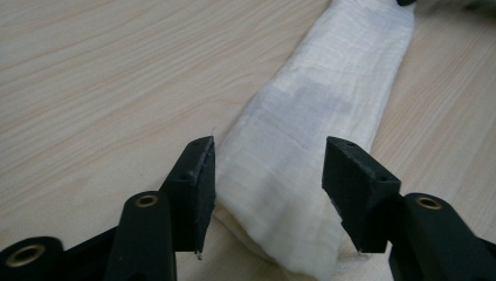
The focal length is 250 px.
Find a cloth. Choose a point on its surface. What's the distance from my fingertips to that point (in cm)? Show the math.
Where the fingertips would meet: at (269, 157), depth ≈ 11.4 cm
Cloth: at (323, 100), depth ≈ 18.1 cm
Ahead = object depth - fingertip depth = 18.1 - 11.4 = 6.7 cm
Right of the fingertips ≈ 4.4 cm
Down from the fingertips ≈ -3.6 cm
Total distance = √(ahead² + right² + down²) = √(6.7² + 4.4² + (-3.6)²) = 8.8 cm
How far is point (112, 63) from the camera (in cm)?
18.6
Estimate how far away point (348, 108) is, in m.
0.179
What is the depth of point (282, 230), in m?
0.132
